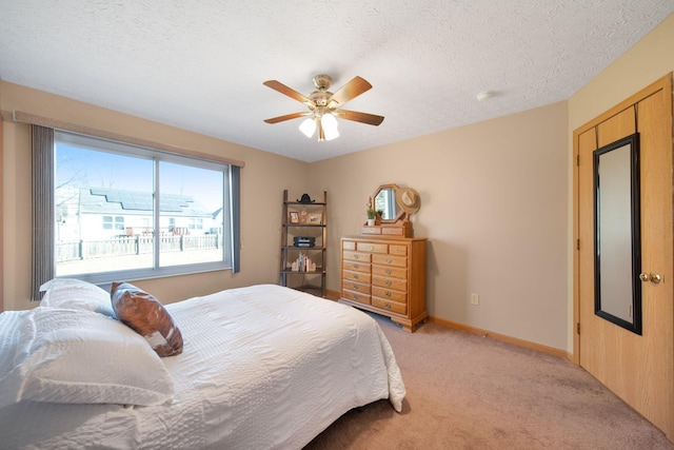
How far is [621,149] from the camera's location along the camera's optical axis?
171 cm

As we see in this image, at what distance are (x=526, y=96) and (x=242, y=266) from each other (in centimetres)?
381

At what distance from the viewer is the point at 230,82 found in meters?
2.02

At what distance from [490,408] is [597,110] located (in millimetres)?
2394

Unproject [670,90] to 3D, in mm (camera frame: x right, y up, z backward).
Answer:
(1911, 773, -1401)

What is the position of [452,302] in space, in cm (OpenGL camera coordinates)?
(139, -94, -295)

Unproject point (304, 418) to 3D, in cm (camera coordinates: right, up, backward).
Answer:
(-16, -96, -121)

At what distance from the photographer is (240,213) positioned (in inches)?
140

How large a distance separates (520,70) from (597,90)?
67 cm

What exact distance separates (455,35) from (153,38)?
6.22ft

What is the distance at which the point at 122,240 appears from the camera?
269 cm

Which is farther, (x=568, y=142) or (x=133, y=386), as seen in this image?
(x=568, y=142)

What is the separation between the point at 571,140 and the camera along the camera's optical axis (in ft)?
7.36

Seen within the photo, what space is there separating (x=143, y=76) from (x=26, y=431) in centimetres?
226

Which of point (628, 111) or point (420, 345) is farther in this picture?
point (420, 345)

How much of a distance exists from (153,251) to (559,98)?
4.53 m

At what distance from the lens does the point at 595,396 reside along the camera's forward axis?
175 cm

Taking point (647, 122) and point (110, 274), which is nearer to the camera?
point (647, 122)

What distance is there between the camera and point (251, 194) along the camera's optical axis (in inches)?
145

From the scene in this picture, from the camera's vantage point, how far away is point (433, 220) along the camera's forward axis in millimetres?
3098

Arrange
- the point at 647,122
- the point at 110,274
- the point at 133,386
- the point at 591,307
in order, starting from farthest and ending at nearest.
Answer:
1. the point at 110,274
2. the point at 591,307
3. the point at 647,122
4. the point at 133,386

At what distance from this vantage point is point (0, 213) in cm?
200

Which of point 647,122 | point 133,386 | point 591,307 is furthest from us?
point 591,307
